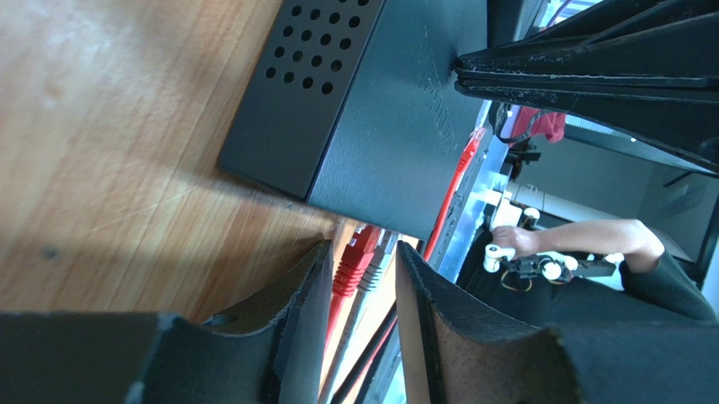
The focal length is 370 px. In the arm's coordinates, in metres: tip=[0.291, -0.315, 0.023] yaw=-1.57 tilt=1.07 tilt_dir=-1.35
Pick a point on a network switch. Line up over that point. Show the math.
Network switch: at (380, 126)
Going straight down, the gripper lands at: (360, 250)
Offset right in the image ≈ -0.013 m (measured in the arm's xy plane; from this camera angle, the point appears right of the landing spot)
Offset up in the image ≈ 0.065 m
Image right, in the arm's axes = (cos(yaw), sin(yaw)) = (cos(-1.57), sin(-1.57)) = (0.001, -1.000)
Image up, in the arm's axes = (-sin(yaw), cos(yaw)) = (1.000, 0.001)
Move = offset right × image right + offset up × image up = -0.013 × (0.001, -1.000) + 0.065 × (1.000, 0.001) = (0.065, 0.013) m
New position = tip + move = (0.291, -0.315) + (0.065, 0.013) = (0.356, -0.302) m
Length of the move = √(0.065² + 0.013²) = 0.066 m
Lined up before the move (within 0.02 m)? 0.066 ≥ 0.02, so no
